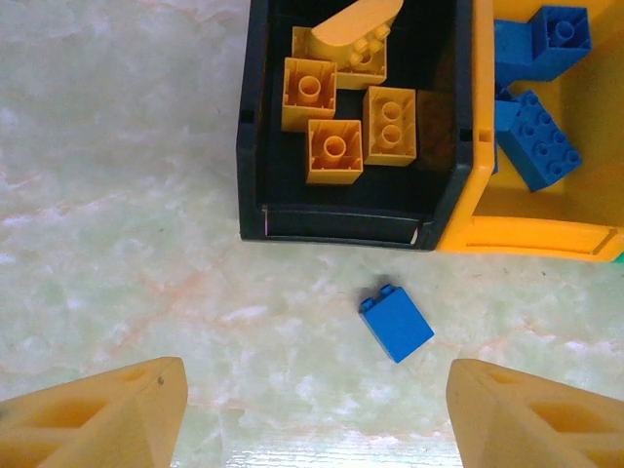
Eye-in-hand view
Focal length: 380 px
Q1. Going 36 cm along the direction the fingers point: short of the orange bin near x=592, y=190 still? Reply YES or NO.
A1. NO

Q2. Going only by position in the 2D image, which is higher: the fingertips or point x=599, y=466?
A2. The fingertips are higher in the 2D image.

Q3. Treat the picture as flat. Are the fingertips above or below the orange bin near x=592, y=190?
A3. The fingertips appear below the orange bin near x=592, y=190 in the picture.

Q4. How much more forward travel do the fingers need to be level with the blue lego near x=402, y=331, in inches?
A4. Moving straight along its axis, the tool tip reaches the level of the blue lego near x=402, y=331 after 4.6 in.

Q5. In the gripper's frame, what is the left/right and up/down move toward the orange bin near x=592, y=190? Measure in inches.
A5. The alignment correction needed for the orange bin near x=592, y=190 in the gripper frame is 7.3 in to the right and 1.1 in down.

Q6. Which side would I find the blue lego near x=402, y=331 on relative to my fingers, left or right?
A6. With the gripper as reference, the blue lego near x=402, y=331 sits to the right.

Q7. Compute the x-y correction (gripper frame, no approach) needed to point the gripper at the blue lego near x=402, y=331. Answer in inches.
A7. To line the gripper up with the blue lego near x=402, y=331 in its own frame, it should move 2.1 in to the right and 4.0 in down.

